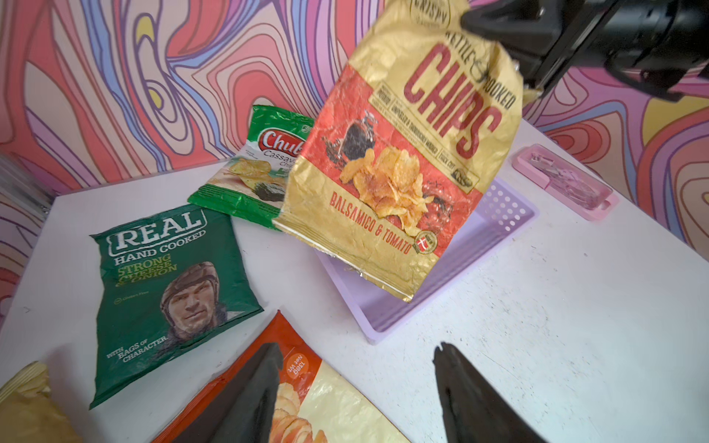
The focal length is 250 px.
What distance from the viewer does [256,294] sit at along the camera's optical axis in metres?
0.38

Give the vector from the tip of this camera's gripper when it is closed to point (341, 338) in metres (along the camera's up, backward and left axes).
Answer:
(-0.110, -0.257, 0.021)

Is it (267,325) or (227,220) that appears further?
(227,220)

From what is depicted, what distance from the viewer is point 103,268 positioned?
14.58 inches

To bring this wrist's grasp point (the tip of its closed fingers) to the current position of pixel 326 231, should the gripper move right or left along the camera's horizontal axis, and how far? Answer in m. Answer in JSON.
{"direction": "left", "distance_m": 0.027}

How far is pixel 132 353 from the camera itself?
0.988 feet

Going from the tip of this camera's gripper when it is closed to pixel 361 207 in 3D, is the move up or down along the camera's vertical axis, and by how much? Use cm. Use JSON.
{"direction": "up", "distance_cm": 5.9}

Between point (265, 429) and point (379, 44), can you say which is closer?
point (265, 429)

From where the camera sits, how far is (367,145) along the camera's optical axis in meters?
0.22

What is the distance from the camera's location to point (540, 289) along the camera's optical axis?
41.0 centimetres

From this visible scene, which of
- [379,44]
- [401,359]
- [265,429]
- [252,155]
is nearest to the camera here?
[265,429]

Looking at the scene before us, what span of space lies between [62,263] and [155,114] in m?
0.28

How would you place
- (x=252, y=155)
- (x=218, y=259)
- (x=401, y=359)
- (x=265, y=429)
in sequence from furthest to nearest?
(x=252, y=155)
(x=218, y=259)
(x=401, y=359)
(x=265, y=429)

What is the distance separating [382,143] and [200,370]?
0.35 m

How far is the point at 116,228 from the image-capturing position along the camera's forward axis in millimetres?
402

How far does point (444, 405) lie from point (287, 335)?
0.29 m

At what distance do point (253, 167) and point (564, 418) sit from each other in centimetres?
62.0

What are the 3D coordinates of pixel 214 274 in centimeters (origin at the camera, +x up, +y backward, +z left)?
(-7.8, -36.4, 20.8)

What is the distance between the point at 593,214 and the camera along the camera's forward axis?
1.610 feet

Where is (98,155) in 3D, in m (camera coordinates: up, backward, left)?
(0.112, -0.476, 0.496)

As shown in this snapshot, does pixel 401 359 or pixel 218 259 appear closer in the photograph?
pixel 401 359

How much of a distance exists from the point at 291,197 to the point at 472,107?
19.1 centimetres

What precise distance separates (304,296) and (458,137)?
297 mm

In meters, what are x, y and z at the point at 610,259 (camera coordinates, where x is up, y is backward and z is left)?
(-0.071, -0.447, -0.462)

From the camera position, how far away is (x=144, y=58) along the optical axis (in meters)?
0.41

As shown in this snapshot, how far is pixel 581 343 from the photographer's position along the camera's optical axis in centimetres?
36.2

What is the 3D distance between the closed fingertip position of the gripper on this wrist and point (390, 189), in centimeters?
16.1
